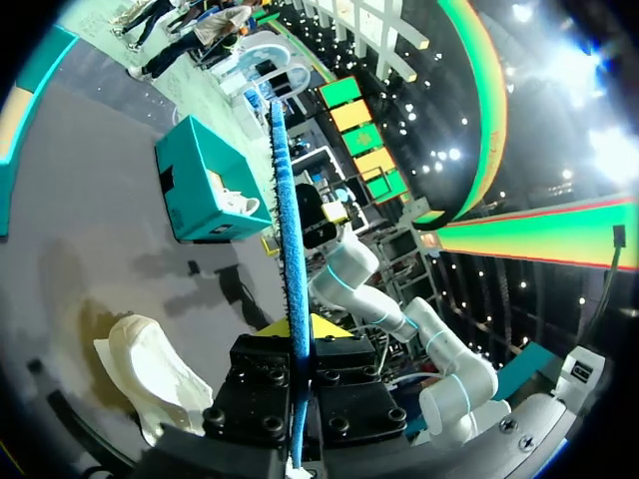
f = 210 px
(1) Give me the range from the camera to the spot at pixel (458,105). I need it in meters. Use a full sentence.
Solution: The distance from the camera to the spot at pixel (458,105) is 2.942 m.
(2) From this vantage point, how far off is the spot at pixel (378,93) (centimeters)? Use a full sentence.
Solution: Relative to the camera, the spot at pixel (378,93) sits at a depth of 518.9 cm.
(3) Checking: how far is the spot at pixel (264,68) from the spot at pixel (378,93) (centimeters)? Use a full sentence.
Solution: The Euclidean distance from the spot at pixel (264,68) to the spot at pixel (378,93) measures 352.1 cm.
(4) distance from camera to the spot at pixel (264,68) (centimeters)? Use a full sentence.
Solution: The estimated depth of the spot at pixel (264,68) from the camera is 438.4 cm.
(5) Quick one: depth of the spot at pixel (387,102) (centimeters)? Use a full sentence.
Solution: From the viewpoint of this photo, the spot at pixel (387,102) is 513.3 cm away.
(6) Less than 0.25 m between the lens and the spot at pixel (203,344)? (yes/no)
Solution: No
